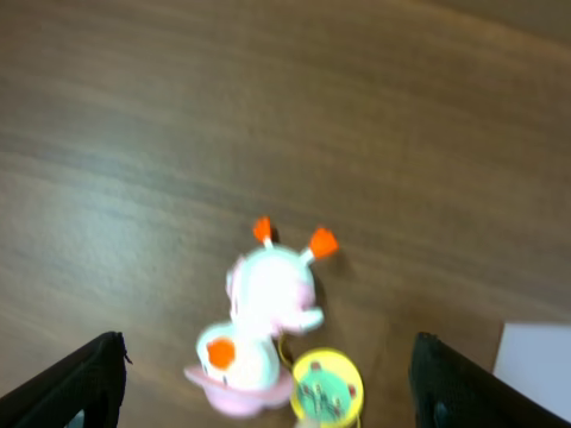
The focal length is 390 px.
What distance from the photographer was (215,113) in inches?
12.56

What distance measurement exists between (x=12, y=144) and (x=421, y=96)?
34.1cm

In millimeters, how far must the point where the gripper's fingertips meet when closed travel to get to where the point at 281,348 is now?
183

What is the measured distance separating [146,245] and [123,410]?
0.374ft

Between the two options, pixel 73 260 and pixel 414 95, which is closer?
pixel 73 260

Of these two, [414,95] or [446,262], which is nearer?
[446,262]

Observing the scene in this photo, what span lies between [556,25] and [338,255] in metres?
0.293

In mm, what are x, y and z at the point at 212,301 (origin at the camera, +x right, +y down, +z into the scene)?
(-53, 63, 278)

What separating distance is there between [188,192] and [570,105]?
0.333 metres

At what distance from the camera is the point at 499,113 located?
13.15 inches

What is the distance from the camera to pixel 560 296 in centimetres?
29.4

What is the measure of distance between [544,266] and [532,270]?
1.0 cm

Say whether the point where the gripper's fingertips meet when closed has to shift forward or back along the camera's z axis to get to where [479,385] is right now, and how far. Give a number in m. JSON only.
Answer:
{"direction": "back", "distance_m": 0.027}

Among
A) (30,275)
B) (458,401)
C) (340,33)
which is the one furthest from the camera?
(340,33)

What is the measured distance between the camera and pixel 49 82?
1.042 feet

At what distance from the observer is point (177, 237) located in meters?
0.289

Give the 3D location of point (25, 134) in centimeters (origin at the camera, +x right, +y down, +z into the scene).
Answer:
(-21.2, -6.4, 30.4)

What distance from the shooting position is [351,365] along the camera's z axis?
264 mm

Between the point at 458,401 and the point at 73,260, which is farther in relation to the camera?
the point at 73,260

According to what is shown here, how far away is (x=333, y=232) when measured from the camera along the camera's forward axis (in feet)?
0.976

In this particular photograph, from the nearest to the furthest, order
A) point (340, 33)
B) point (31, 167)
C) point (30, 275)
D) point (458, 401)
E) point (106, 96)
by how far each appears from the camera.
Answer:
point (458, 401), point (30, 275), point (31, 167), point (106, 96), point (340, 33)

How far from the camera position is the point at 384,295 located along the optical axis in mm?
287

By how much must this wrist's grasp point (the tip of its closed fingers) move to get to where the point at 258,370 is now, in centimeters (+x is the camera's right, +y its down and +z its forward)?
(-1.1, 5.6, 12.7)

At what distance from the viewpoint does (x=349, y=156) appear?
31.5 centimetres

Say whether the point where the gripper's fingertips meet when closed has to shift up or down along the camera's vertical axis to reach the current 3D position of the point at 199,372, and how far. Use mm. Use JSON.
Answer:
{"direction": "down", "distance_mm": 61}

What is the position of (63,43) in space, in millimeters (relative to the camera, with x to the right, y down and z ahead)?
(-195, -150, 329)

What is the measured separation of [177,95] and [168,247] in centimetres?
13.0
